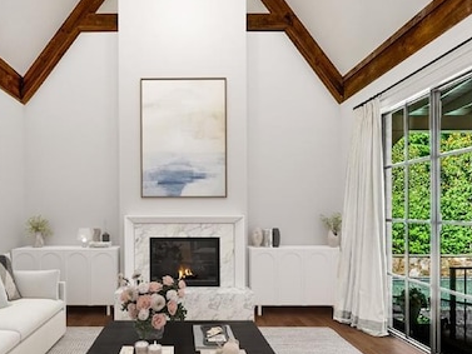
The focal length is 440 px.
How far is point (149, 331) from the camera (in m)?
2.848
